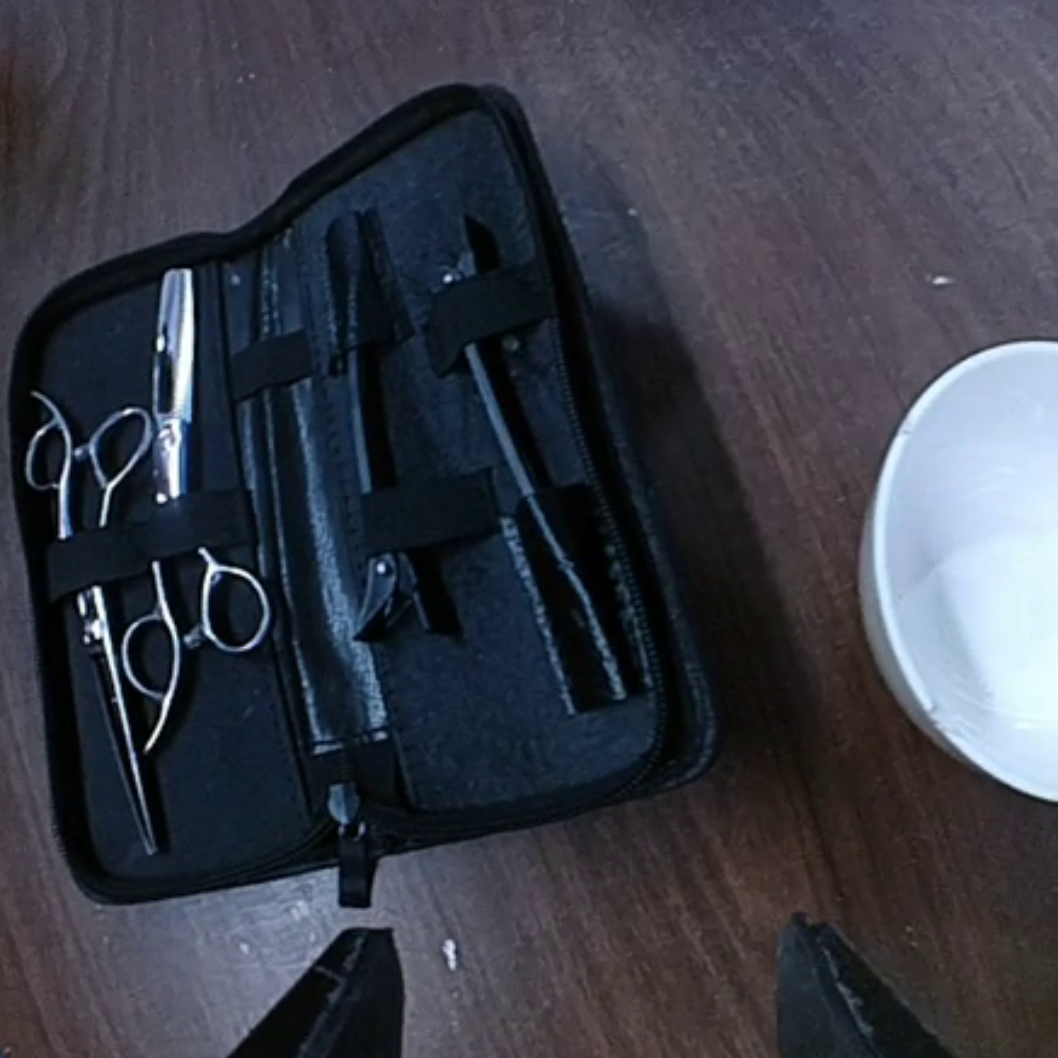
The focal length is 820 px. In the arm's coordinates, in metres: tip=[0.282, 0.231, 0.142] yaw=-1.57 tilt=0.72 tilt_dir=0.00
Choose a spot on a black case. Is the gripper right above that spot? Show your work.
Black case: at (313, 751)
Where the gripper would land: (589, 867)
Offset right in the picture ~ -0.077 m
Offset up in the picture ~ 0.032 m
Picture right, in the arm's axes = (cos(yaw), sin(yaw)) = (cos(-1.57), sin(-1.57)) = (0.001, -1.000)
Picture up, in the arm's axes = (-sin(yaw), cos(yaw)) = (1.000, 0.001)
Move = offset right * picture right + offset up * picture up = -0.077 * (0.001, -1.000) + 0.032 * (1.000, 0.001) = (0.032, 0.077) m
Goal = tip + move = (0.282, 0.231) + (0.032, 0.077) = (0.314, 0.308) m
Length of the move = sqrt(0.032**2 + 0.077**2) = 0.083 m
Lined up (within 0.02 m)? 0.083 >= 0.02, so no
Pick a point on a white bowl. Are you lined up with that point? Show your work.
White bowl: at (1056, 558)
Where the gripper would land: (589, 867)
Offset right in the picture ~ 0.146 m
Offset up in the picture ~ 0.081 m
Picture right, in the arm's axes = (cos(yaw), sin(yaw)) = (cos(-1.57), sin(-1.57)) = (0.001, -1.000)
Picture up, in the arm's axes = (-sin(yaw), cos(yaw)) = (1.000, 0.001)
Move = offset right * picture right + offset up * picture up = 0.146 * (0.001, -1.000) + 0.081 * (1.000, 0.001) = (0.081, -0.146) m
Goal = tip + move = (0.282, 0.231) + (0.081, -0.146) = (0.363, 0.085) m
Length of the move = sqrt(0.081**2 + (-0.146)**2) = 0.167 m
Lined up (within 0.02 m)? 0.167 >= 0.02, so no
